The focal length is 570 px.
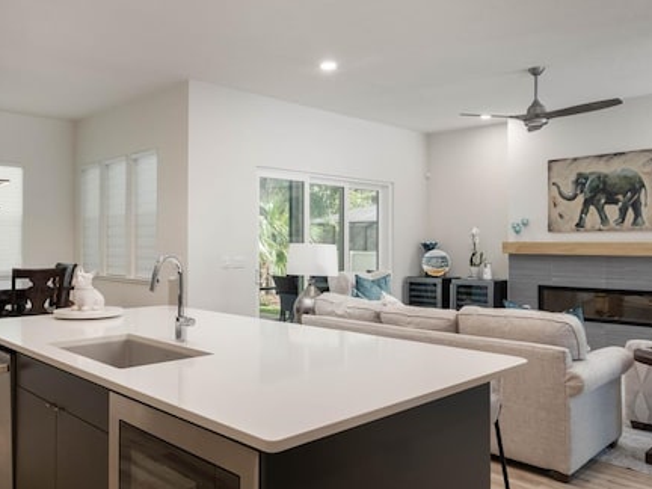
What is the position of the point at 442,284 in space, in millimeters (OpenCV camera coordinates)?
(1495, 518, 7530)

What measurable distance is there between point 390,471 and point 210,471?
48cm

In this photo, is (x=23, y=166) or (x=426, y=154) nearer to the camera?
(x=23, y=166)

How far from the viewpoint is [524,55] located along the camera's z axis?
4743mm

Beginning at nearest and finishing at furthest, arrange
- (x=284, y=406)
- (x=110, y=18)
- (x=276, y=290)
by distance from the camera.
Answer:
(x=284, y=406)
(x=110, y=18)
(x=276, y=290)

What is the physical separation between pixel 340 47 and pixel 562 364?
2789 millimetres

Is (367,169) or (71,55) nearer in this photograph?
(71,55)

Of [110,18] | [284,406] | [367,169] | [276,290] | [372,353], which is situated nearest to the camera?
[284,406]

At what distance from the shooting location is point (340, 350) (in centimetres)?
204

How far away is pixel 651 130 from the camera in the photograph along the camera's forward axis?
6222mm

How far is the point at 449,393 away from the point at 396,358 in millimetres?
354

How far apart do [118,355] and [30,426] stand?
43 centimetres

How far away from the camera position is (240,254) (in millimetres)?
5601

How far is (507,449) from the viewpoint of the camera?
3.23 meters

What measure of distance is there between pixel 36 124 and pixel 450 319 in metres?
5.59

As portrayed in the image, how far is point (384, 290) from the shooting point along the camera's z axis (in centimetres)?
564

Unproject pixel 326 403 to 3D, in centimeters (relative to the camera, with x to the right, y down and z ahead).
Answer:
(0, 38, 137)

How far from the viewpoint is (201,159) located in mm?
5245

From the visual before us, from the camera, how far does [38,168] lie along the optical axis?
6599mm

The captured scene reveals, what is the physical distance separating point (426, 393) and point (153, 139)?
4769 millimetres

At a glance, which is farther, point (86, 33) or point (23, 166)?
point (23, 166)

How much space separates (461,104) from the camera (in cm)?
641

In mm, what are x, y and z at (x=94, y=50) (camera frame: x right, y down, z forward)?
(-1824, -1527, 4336)
